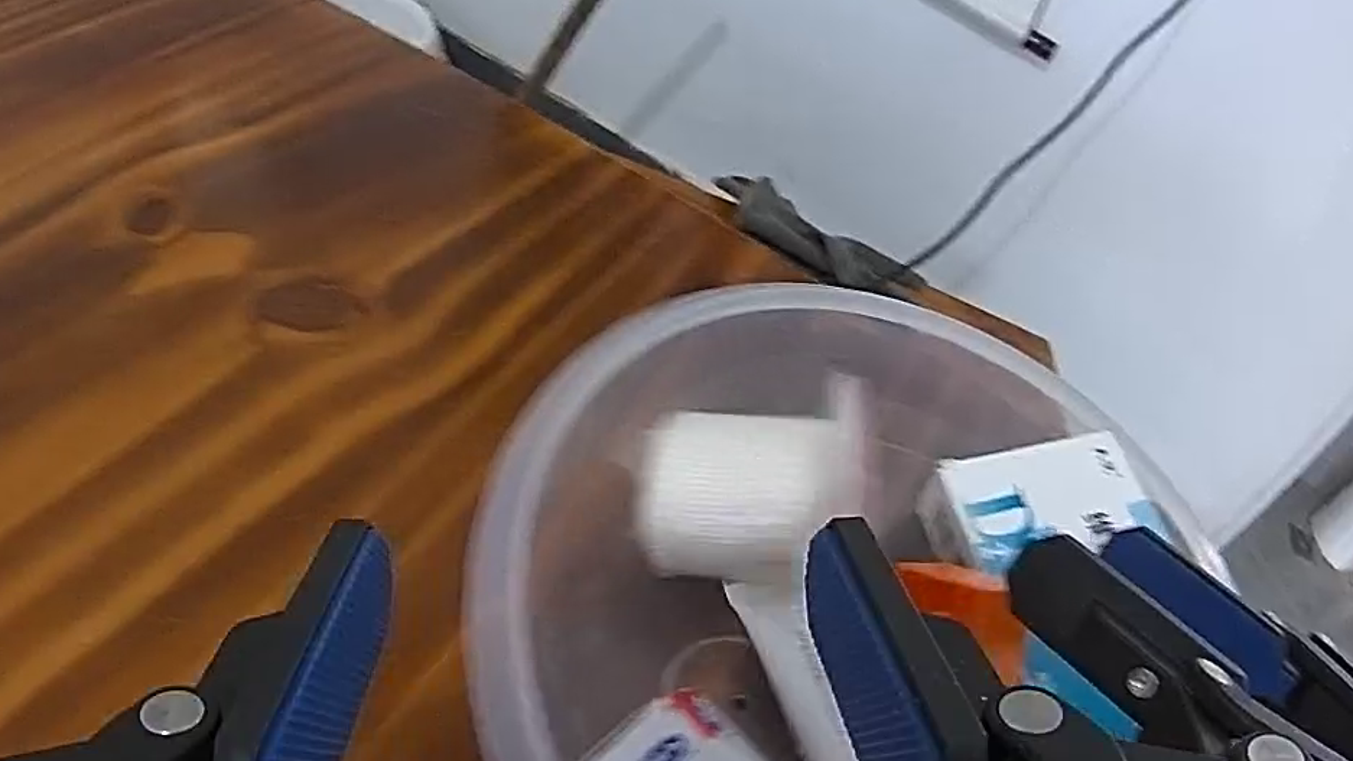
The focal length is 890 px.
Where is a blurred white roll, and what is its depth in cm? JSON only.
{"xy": [729, 493], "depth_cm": 19.1}
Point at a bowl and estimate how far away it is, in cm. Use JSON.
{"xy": [513, 500], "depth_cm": 17.7}
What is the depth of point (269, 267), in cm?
25.0
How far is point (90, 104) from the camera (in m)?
0.283
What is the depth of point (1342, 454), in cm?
145.2
